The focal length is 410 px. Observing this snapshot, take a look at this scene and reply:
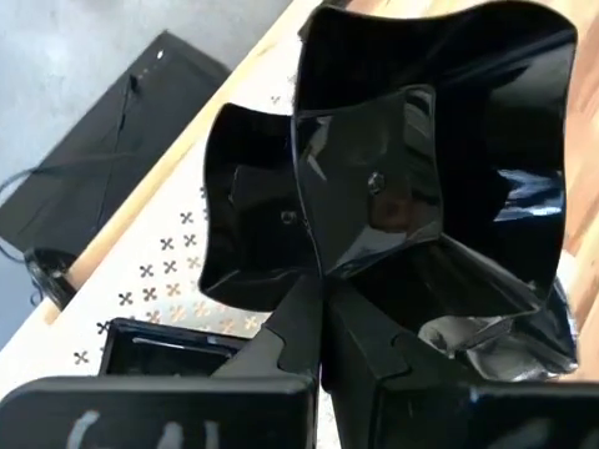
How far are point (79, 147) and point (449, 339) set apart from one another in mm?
666

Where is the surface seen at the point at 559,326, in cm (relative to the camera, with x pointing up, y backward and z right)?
(-5.4, -21.6, 13.8)

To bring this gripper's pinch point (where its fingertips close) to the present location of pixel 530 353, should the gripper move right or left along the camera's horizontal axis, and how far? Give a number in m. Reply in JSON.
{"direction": "right", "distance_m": 0.112}

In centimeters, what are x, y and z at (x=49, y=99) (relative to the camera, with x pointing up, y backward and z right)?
(36.0, -113.4, -71.7)

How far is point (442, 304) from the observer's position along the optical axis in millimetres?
126

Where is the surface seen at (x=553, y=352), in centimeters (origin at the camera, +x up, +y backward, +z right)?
(-6.7, -21.2, 13.3)

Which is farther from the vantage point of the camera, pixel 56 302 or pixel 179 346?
pixel 56 302

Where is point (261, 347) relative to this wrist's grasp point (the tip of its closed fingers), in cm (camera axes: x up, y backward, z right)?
(0.0, 4.4, -1.4)

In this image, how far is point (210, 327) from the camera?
19.7 centimetres

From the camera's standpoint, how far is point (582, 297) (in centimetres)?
44.5

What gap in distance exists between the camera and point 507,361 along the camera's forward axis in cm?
20.4

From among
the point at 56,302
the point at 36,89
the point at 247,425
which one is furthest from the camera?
the point at 36,89

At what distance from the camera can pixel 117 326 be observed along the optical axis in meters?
0.177

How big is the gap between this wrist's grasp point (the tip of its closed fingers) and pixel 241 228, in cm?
8.1

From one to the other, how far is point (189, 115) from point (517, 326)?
64.2 centimetres

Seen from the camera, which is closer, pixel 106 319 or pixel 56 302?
pixel 106 319

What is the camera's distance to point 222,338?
183 millimetres

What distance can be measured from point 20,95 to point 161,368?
1264 mm

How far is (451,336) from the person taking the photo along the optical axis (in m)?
0.206

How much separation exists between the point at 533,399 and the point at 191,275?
0.586 ft

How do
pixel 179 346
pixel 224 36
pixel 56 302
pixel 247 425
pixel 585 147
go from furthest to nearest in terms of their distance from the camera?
pixel 224 36, pixel 585 147, pixel 56 302, pixel 179 346, pixel 247 425

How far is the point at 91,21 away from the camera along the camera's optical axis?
1.197 m

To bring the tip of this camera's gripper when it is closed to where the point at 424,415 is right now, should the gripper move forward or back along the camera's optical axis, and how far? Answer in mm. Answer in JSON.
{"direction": "back", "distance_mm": 62}

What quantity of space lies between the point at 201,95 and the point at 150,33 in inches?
27.13

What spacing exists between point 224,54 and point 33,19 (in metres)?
0.556

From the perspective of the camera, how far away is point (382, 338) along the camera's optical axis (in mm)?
71

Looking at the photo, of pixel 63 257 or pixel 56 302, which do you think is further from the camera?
pixel 63 257
